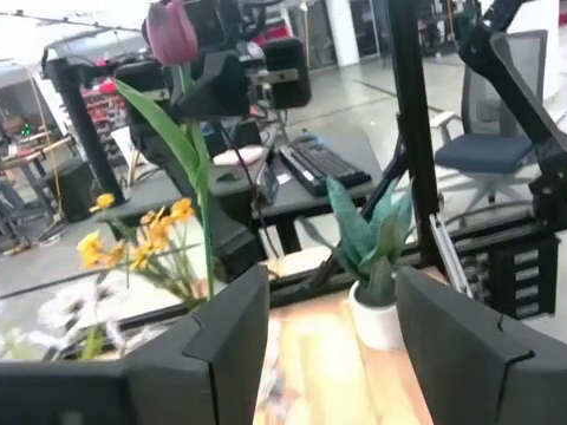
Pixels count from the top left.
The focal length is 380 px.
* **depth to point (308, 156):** 1153 mm.
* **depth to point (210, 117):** 401 mm.
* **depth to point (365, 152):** 1135 mm.
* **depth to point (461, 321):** 70 mm.
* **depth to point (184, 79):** 391 mm.
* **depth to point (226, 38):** 386 mm.
